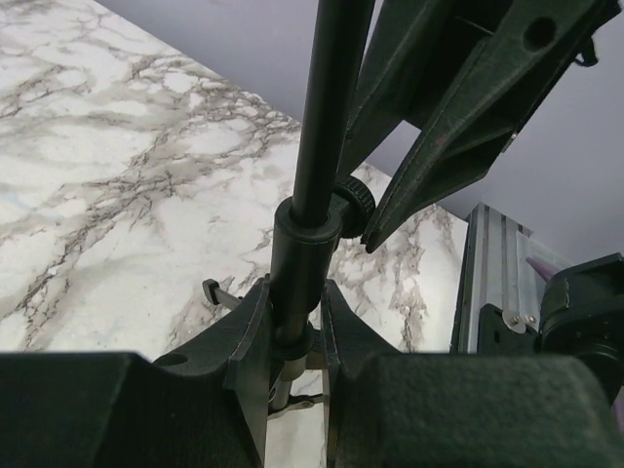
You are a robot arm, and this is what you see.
### Which is farther from the spot the photo was taken from, point (250, 230) or point (260, 287)?
1. point (260, 287) 2. point (250, 230)
2

### How much further from the lens than point (275, 239) is point (575, 331)?
1. 15.1 cm 2. 30.4 cm
1

### what is distance of point (37, 158) to the camera
1. 17.0 cm 2. 33.3 cm
2

### Is point (339, 33) less than 17 cm away from where the picture was taken?
1. Yes 2. No
1

### How far from the camera would you say point (351, 315) is?
1. 10.3 cm 2. 4.9 cm
1

### Please estimate how far point (575, 331) lies from point (339, 33).
1. 27.6 cm 2. 56.4 cm
1

### I'd like to know the distance between point (351, 315) and point (250, 230).
1. 28.0 cm 2. 16.5 cm
1

